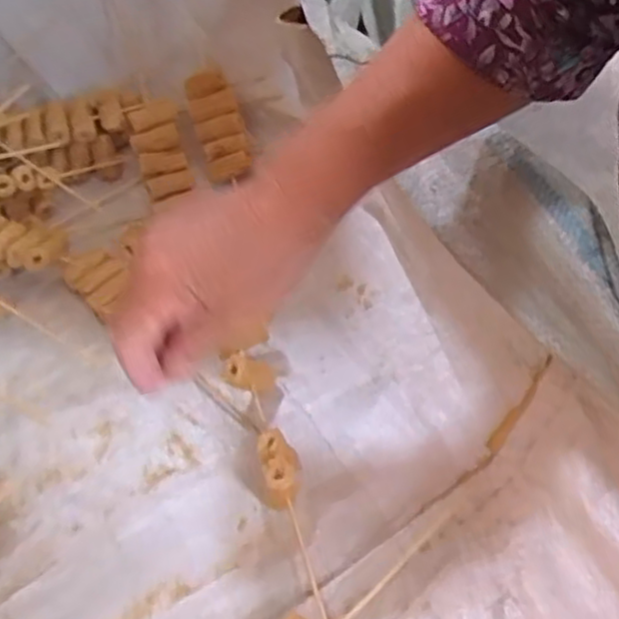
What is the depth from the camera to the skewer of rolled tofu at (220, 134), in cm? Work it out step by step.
Edge pixels: (202, 71), (237, 181)
Actual span across the view ~ 9.9 cm
Apparent span = sqrt((237 - 202)**2 + (181 - 71)**2) = 115 px
Focal length ~ 730 px
Distance from the camera = focal length * actual span / apparent span = 730 * 9.9 / 115 = 62.8 cm
